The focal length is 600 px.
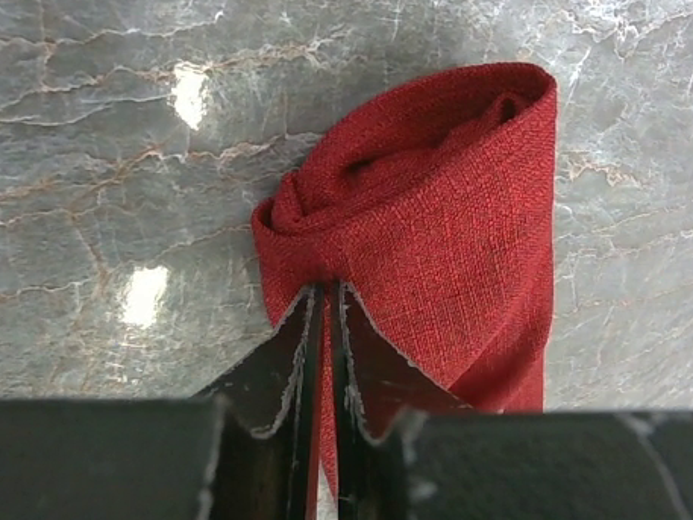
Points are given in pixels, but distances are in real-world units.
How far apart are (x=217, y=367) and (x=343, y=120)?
78mm

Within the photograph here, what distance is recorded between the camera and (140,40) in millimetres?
118

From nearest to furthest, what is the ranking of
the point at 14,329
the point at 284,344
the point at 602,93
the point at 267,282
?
the point at 284,344, the point at 14,329, the point at 267,282, the point at 602,93

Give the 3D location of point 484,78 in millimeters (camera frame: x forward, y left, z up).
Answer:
(154, -36, 48)

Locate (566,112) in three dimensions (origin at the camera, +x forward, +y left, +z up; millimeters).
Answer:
(191, -71, 48)

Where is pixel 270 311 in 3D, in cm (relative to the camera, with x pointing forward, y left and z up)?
(16.4, 2.1, -1.4)

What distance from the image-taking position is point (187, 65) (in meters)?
0.12

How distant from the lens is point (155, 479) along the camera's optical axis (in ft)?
0.11

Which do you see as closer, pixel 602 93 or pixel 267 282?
pixel 267 282

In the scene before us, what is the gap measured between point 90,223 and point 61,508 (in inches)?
4.37

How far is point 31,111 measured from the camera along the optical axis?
0.376 feet

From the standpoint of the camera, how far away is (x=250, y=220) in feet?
0.50

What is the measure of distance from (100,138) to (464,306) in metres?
0.10

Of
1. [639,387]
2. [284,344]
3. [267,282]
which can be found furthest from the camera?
[639,387]

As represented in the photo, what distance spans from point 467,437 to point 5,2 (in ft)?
0.37

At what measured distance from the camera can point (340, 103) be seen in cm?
14.8

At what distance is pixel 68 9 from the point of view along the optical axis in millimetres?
109

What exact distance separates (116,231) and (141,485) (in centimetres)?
11.3

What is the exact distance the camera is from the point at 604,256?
24.2 cm

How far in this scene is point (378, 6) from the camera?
14.0 centimetres

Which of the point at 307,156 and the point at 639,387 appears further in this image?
the point at 639,387

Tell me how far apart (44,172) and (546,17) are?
0.14 m
